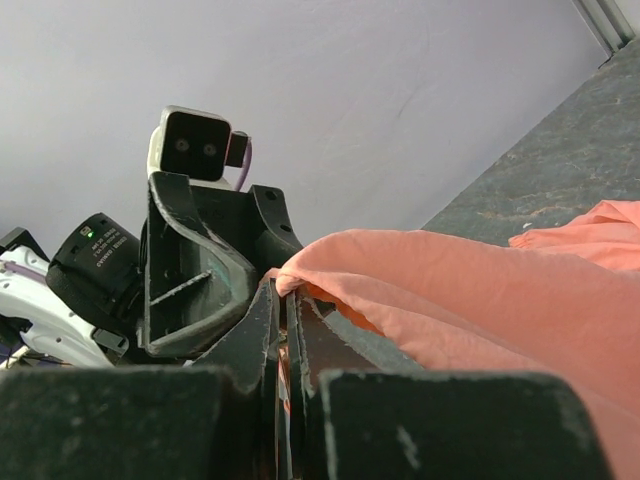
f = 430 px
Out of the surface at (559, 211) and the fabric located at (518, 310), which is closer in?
fabric located at (518, 310)
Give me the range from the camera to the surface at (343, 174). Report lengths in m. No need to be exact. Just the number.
0.75
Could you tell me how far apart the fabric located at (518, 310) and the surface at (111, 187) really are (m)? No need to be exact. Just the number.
0.69
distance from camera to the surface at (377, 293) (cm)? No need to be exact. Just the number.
15
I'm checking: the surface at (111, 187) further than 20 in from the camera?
yes
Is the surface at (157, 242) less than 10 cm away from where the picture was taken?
no
